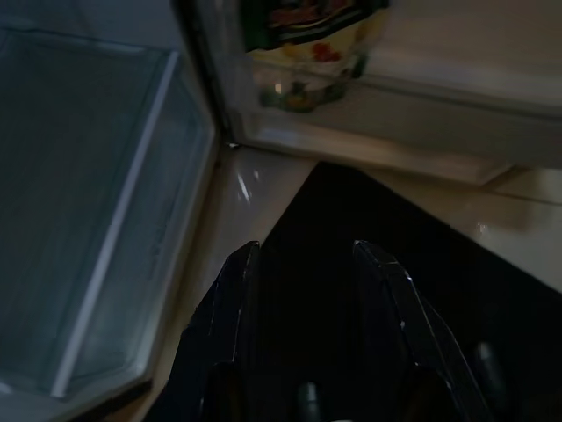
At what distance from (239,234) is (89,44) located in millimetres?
397

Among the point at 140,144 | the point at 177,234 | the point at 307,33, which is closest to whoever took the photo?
the point at 307,33

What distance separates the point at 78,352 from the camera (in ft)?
1.221

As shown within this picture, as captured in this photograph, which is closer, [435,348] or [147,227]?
[435,348]

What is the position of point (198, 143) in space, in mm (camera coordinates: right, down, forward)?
(-155, -124, 645)

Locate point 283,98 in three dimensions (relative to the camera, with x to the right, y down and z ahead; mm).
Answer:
(1, -117, 362)

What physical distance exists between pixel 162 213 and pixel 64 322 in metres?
0.212

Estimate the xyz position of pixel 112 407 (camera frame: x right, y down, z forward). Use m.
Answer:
(-0.228, 0.265, 0.463)

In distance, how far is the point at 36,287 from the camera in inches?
16.24

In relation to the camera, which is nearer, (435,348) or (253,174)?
(435,348)

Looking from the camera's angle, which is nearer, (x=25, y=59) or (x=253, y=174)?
(x=25, y=59)

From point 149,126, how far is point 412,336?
438mm

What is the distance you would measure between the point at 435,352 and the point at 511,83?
433 millimetres

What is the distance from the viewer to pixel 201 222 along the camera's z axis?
2.295 ft

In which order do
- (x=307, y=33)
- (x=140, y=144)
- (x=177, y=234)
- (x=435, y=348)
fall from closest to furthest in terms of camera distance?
(x=435, y=348) → (x=307, y=33) → (x=140, y=144) → (x=177, y=234)

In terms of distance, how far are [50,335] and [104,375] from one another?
0.374 ft

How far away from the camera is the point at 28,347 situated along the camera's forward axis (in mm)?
390

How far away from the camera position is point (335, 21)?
305 mm

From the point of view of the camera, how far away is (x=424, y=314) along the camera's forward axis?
7.3 centimetres

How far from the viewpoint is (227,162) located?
0.734m

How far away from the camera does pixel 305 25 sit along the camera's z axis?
29.8cm

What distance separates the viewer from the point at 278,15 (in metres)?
0.285

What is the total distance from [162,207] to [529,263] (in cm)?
69.0
